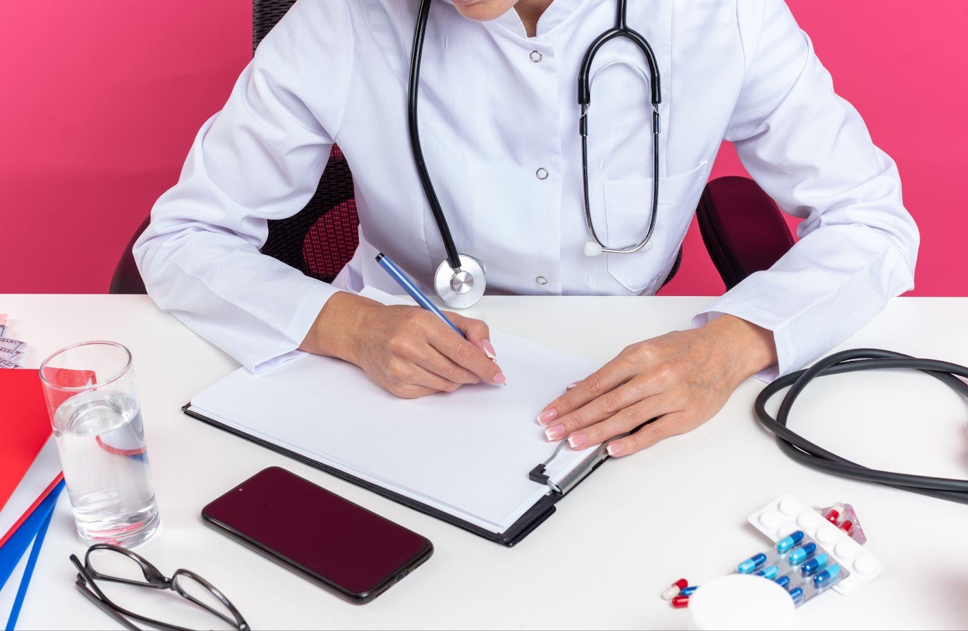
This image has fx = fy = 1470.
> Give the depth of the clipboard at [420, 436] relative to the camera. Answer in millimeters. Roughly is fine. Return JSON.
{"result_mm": 1127}
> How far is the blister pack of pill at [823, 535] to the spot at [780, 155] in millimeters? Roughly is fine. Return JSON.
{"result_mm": 494}
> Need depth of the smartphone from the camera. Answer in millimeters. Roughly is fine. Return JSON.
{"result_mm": 1032}
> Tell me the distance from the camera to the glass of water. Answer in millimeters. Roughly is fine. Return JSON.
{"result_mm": 1011}
